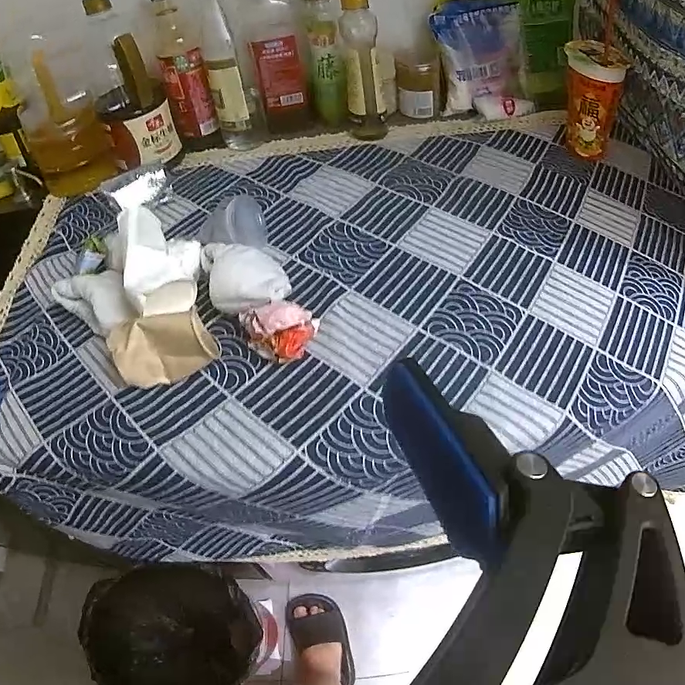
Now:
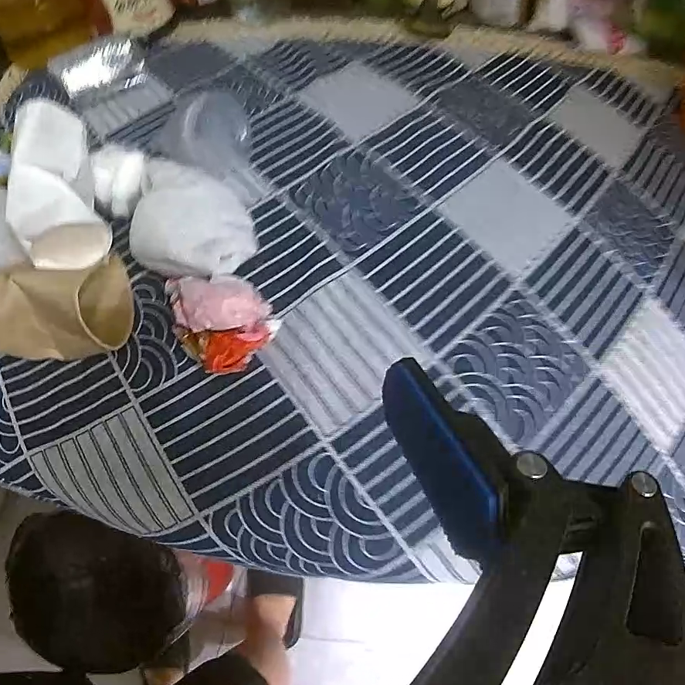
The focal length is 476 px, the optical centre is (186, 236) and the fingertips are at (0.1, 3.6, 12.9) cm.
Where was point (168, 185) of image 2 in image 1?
[230, 253]
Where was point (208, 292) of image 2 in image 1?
[273, 308]
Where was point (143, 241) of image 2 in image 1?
[221, 287]
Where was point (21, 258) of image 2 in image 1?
[127, 317]
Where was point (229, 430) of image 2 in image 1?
[302, 395]
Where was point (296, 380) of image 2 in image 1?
[335, 358]
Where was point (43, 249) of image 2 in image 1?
[153, 302]
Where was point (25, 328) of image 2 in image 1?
[144, 362]
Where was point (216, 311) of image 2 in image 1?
[282, 316]
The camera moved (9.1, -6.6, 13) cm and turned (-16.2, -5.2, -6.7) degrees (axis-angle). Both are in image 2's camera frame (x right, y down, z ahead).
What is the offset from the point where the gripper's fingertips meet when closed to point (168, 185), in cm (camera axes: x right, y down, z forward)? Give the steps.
Same point in image 1: (230, 253)
Lens distortion: small
Without the rotation = (230, 253) rotated by (16.2, 5.2, 6.7) degrees = (282, 123)
Shift in x = 282 − 168 = 114 px
Pixels from centre = 282 − 186 = 96 px
Depth = (focal length × move right − pixels from centre × move ahead) / shift = (476 × 9.1 − 96 × 13) / 114 = (4331.6 − 1248) / 114 = 3083.6 / 114 = 27.0 cm
Right of the camera = (x − centre x) × depth / focal length = (168 − 186) × 27.0 / 476 = -1.0 cm
Down from the camera = (y − centre y) × depth / focal length = (185 − 236) × 27.0 / 476 = -2.9 cm
From the fingertips = (right, down, depth) − fingertips = (-1.0, -2.9, 27.0) − (0.1, 3.6, 12.9) = (-1.1, -6.5, 14.1) cm
Is that point where the fingertips would close? no
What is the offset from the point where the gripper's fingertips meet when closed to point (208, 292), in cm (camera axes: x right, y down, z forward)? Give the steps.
Same point in image 1: (273, 308)
Lens distortion: small
Without the rotation = (273, 308) rotated by (16.2, 5.2, 6.7) degrees = (317, 185)
Shift in x = 317 − 208 = 109 px
Pixels from centre = 317 − 186 = 131 px
Depth = (focal length × move right − pixels from centre × move ahead) / shift = (476 × 9.1 − 131 × 13) / 109 = (4331.6 − 1703) / 109 = 2628.6 / 109 = 24.1 cm
Right of the camera = (x − centre x) × depth / focal length = (208 − 186) × 24.1 / 476 = 1.1 cm
Down from the camera = (y − centre y) × depth / focal length = (292 − 236) × 24.1 / 476 = 2.8 cm
From the fingertips = (right, down, depth) − fingertips = (1.1, 2.8, 24.1) − (0.1, 3.6, 12.9) = (1.0, -0.8, 11.2) cm
Is that point where the fingertips would close? no
